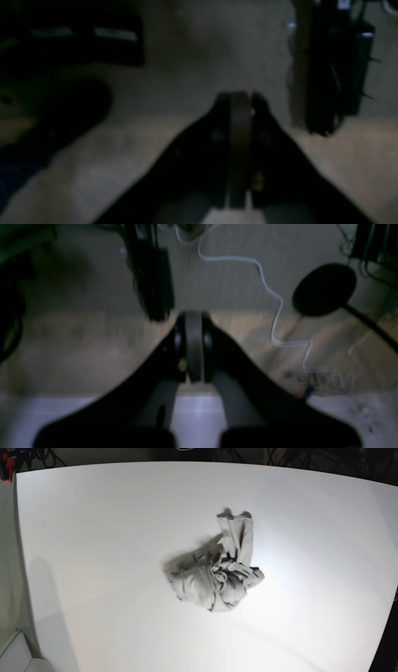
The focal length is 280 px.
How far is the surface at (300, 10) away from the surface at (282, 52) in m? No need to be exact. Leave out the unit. 0.10
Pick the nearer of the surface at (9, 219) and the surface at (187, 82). surface at (187, 82)
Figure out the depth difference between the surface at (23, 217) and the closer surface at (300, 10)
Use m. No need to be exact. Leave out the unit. 0.51
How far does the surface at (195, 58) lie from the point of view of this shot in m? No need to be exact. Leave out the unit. 0.69
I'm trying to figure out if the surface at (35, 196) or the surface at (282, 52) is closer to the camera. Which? surface at (282, 52)
